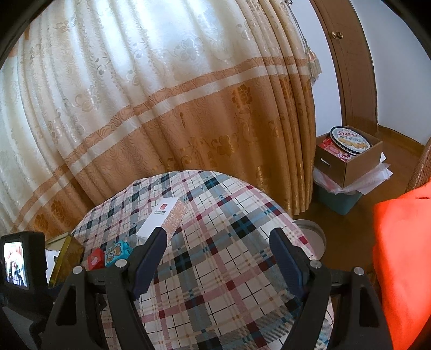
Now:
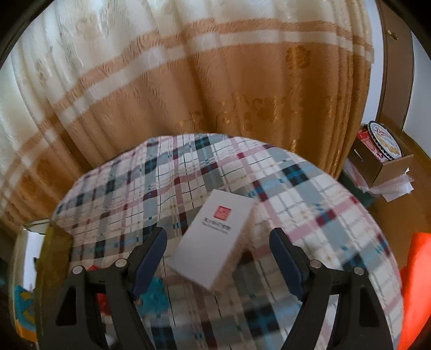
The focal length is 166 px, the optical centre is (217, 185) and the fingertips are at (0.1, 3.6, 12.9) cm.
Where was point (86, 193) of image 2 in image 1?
[94, 219]
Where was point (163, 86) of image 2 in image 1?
[139, 143]
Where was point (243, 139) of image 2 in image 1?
[188, 171]
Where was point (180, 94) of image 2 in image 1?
[151, 148]
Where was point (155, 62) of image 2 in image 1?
[131, 128]
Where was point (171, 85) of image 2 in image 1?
[144, 142]
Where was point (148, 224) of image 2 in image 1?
[132, 226]
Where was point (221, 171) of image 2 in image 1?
[172, 191]
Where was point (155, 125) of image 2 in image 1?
[138, 172]
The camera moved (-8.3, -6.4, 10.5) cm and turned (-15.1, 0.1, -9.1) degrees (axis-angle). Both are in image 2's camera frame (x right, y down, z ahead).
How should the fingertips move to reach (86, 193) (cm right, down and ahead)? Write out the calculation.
Match in image 1: (94, 219)
Lens distortion: too large to triangulate
Depth ≈ 23.0 cm
Right of the camera ≈ -23.5 cm
Down from the camera ≈ 1.4 cm
From the fingertips = (right, down, depth) - fingertips = (-23.5, 1.4, 23.0) - (0.1, 3.6, 12.9) = (-23.6, -2.2, 10.1) cm
If I closed now, would that point be between the fingertips? no
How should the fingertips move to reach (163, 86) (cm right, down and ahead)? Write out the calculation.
Match in image 1: (139, 143)
Lens distortion: too large to triangulate
Depth ≈ 22.7 cm
Right of the camera ≈ -8.9 cm
Down from the camera ≈ -16.4 cm
From the fingertips = (right, down, depth) - fingertips = (-8.9, -16.4, 22.7) - (0.1, 3.6, 12.9) = (-9.0, -20.0, 9.8) cm
If I closed now, would that point be between the fingertips? no
